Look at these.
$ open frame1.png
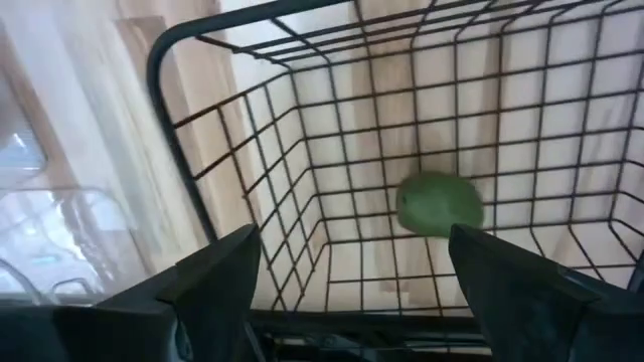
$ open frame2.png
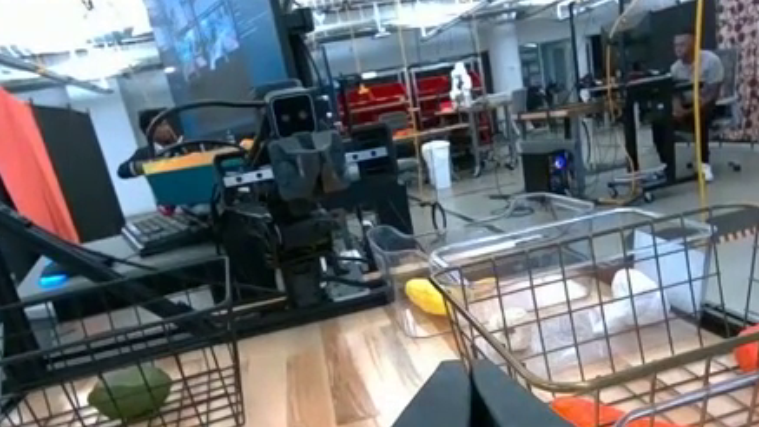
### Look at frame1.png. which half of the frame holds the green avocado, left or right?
right

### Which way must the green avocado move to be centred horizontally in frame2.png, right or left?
right

